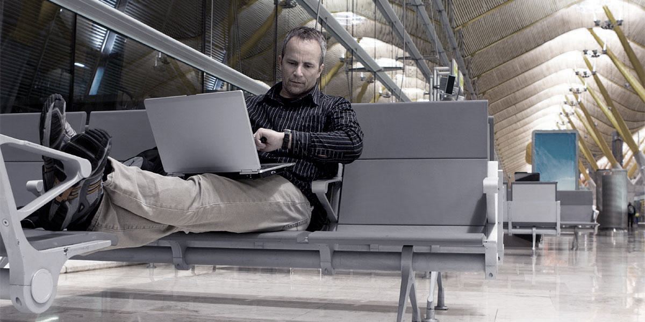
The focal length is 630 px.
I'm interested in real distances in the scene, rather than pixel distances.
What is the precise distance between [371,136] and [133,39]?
11.1ft

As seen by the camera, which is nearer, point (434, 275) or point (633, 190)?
point (434, 275)

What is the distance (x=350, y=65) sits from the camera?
11938mm

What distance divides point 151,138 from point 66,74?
1.79m

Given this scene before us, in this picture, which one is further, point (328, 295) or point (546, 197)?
point (546, 197)

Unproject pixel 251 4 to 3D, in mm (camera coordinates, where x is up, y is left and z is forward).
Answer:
(1990, 898, 8008)

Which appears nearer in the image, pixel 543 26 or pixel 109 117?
pixel 109 117

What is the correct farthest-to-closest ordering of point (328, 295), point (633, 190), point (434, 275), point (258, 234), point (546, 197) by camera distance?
point (633, 190) → point (546, 197) → point (328, 295) → point (434, 275) → point (258, 234)

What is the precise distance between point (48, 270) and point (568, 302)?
328 cm

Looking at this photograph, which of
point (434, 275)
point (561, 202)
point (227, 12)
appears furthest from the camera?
point (561, 202)

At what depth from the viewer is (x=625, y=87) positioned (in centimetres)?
3303

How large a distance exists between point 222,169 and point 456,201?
1135 mm

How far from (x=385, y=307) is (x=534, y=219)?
5.96 metres

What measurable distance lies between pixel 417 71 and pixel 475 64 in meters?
7.71

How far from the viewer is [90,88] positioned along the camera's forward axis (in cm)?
511

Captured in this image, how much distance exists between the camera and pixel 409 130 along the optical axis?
3.08 m

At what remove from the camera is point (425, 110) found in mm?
3059

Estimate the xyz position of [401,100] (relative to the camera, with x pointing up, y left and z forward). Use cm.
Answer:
(153, -199, 1594)

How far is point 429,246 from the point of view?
2.48 metres

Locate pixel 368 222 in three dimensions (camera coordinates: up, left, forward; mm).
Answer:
(-300, -222, 3041)

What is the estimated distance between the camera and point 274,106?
9.75ft

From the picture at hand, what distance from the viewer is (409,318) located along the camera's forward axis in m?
3.30

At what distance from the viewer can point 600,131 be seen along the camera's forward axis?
51.5 m
